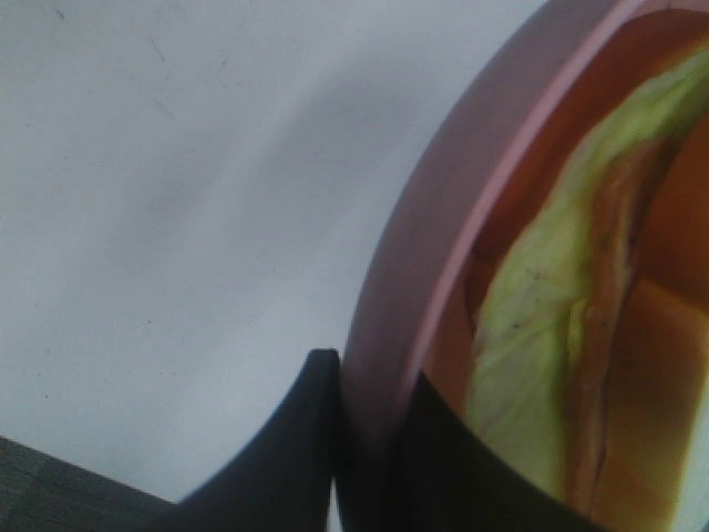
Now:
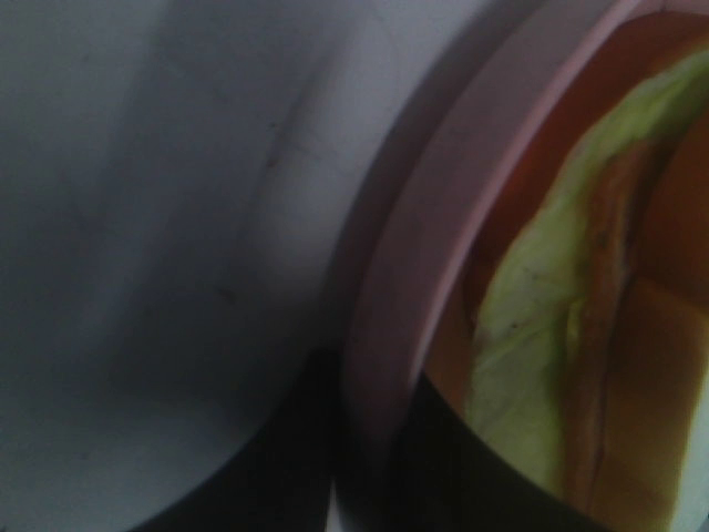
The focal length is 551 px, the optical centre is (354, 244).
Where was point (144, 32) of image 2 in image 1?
out of view
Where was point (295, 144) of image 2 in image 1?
out of view
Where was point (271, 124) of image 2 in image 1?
out of view
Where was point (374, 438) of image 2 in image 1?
on the gripper
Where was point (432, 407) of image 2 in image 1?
on the gripper
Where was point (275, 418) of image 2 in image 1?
on the gripper
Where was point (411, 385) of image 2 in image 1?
on the gripper
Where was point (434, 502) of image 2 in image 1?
on the gripper
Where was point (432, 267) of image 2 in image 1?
moved
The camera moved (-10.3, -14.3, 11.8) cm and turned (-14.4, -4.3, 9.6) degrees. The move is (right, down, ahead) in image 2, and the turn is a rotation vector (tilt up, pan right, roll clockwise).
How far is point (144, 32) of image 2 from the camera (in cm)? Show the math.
Same point in image 1: out of view, so can't triangulate
Depth by eye ≈ 8.2 cm
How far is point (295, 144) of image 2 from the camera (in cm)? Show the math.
Same point in image 1: out of view, so can't triangulate
Depth by eye ≈ 10.3 cm
